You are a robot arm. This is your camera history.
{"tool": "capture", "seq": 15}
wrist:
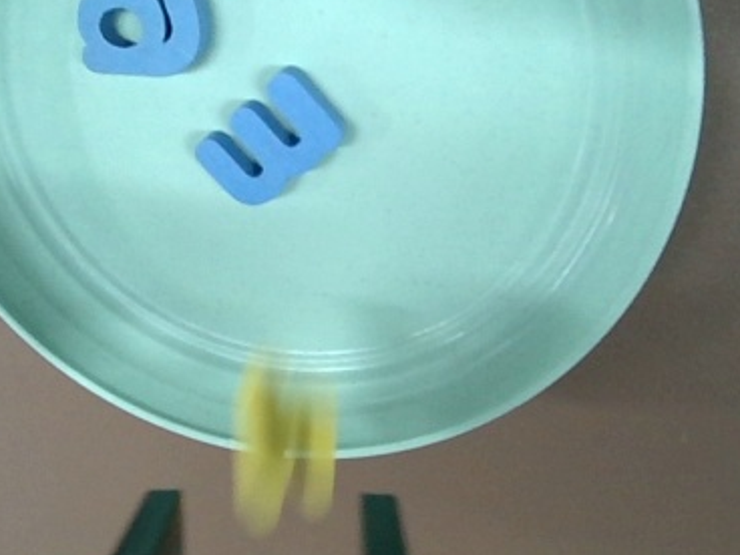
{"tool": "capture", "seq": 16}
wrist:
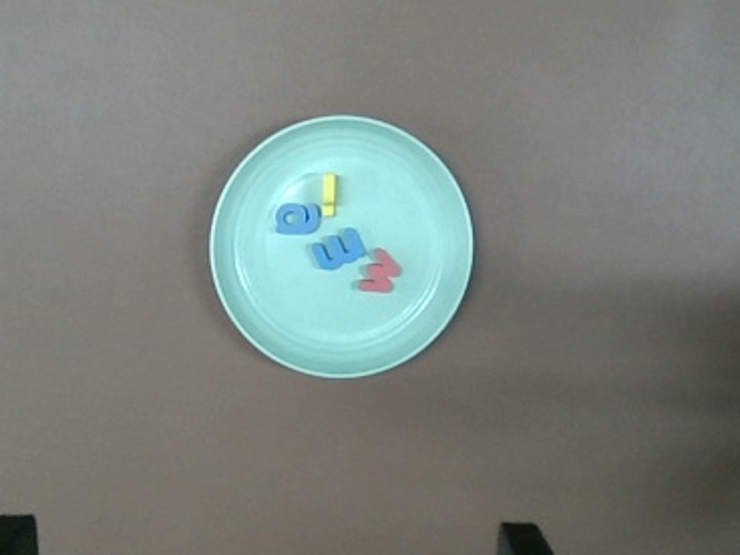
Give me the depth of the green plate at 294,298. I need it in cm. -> 61.3 cm
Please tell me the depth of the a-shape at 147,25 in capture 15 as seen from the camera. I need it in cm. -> 19.2 cm
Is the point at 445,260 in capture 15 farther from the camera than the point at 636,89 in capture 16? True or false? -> False
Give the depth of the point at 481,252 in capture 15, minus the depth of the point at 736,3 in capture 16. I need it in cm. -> -40.7 cm
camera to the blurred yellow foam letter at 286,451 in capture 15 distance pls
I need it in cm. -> 23.0 cm
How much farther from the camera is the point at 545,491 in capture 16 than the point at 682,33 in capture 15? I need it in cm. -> 49.7 cm
